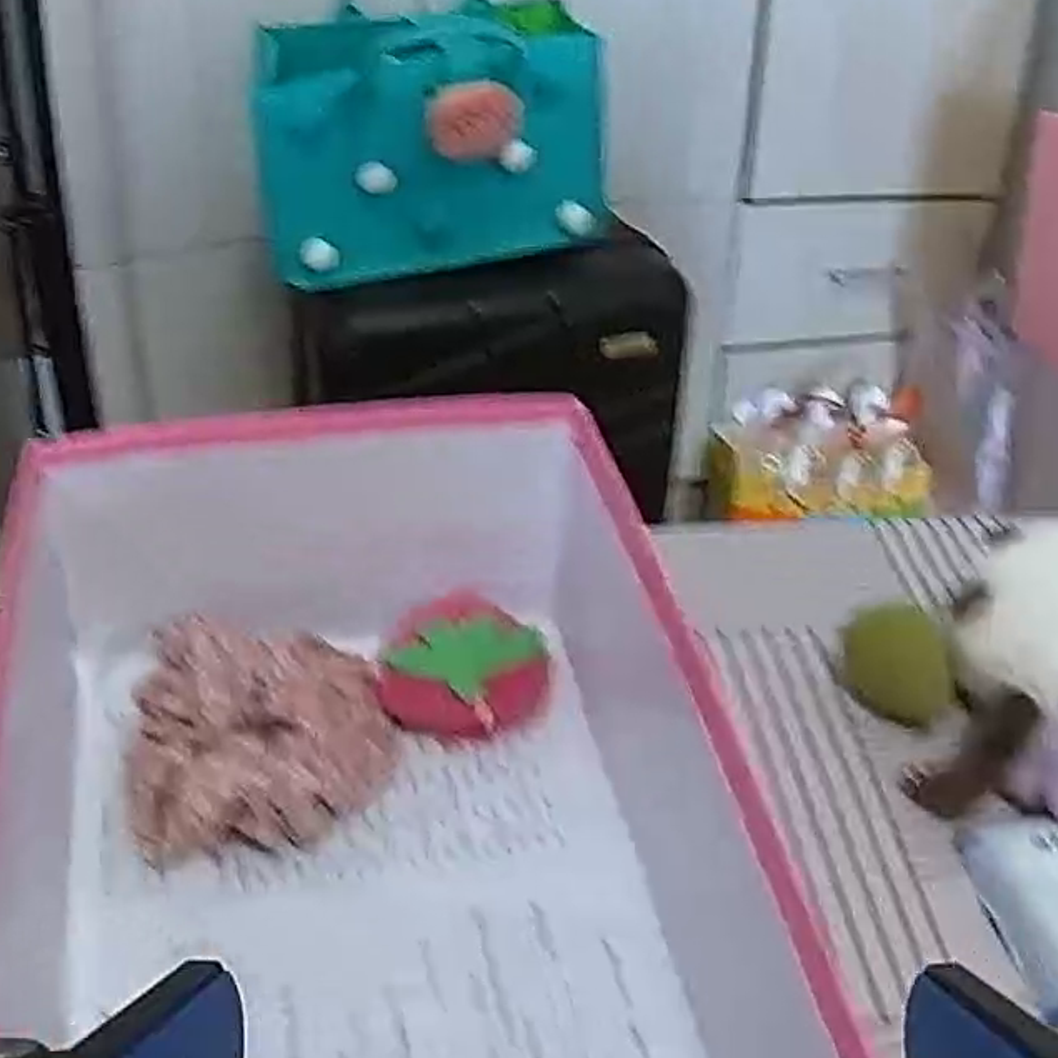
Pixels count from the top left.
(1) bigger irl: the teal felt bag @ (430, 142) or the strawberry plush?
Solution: The teal felt bag.
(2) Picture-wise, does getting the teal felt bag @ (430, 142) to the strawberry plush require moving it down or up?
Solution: Down.
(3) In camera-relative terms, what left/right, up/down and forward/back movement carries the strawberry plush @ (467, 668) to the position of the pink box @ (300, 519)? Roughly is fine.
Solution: 63 mm to the left / 56 mm up / 4 mm forward.
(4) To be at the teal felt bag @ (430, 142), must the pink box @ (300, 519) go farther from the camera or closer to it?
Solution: Farther.
